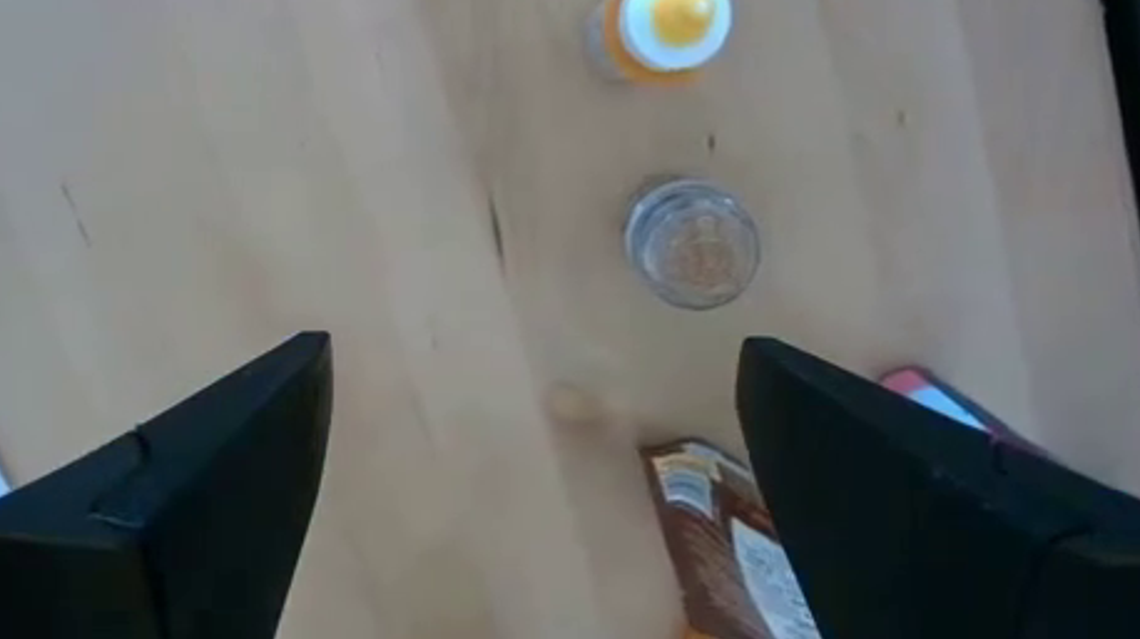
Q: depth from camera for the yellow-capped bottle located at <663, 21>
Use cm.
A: The camera is 20.4 centimeters from the yellow-capped bottle located at <663, 21>.
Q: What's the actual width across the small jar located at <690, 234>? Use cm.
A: Approximately 4.7 centimeters.
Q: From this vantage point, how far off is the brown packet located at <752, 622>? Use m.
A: The depth is 0.226 meters.
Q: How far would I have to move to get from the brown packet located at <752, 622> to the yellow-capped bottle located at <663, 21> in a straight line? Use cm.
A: Estimated: 16.8 centimeters.
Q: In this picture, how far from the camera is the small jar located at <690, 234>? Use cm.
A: Roughly 25.4 centimeters.
